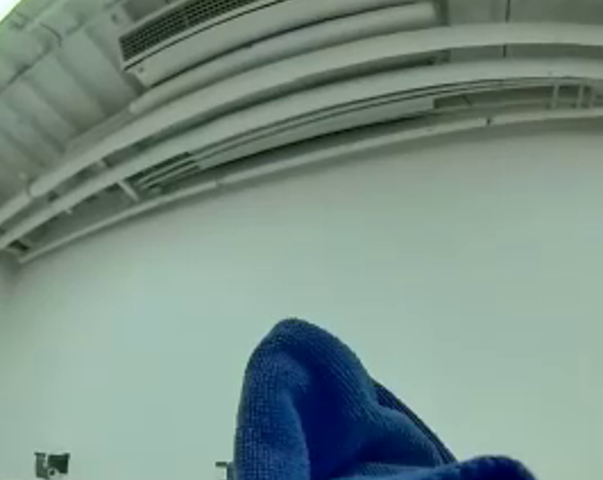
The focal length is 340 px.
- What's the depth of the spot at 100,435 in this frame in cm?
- 137 cm
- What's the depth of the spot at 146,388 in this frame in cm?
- 144 cm
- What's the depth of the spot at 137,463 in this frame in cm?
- 123 cm
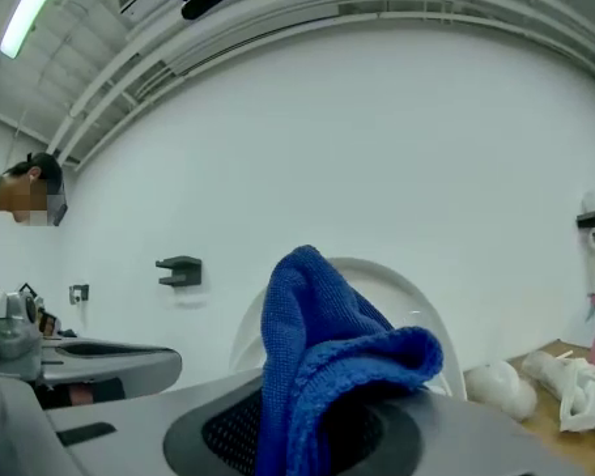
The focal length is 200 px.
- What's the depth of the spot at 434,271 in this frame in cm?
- 53 cm
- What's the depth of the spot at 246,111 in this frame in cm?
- 97 cm
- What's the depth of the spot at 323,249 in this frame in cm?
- 64 cm
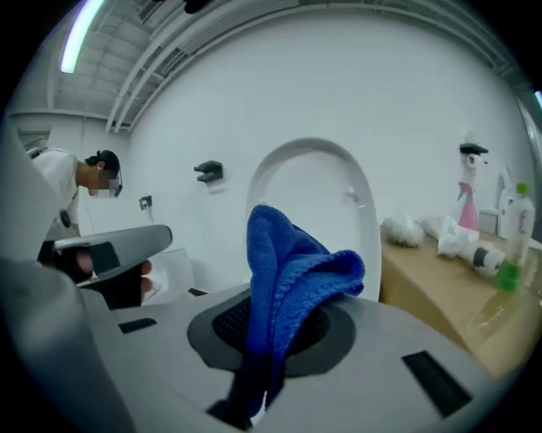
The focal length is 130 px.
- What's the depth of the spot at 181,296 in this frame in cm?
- 72 cm
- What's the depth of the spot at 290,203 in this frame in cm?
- 39 cm
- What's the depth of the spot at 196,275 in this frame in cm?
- 106 cm
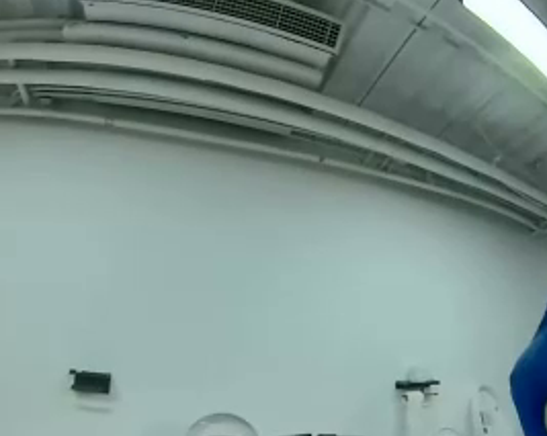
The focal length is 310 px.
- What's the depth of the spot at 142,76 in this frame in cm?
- 174 cm
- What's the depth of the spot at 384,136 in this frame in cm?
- 211 cm
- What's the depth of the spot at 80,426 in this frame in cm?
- 115 cm
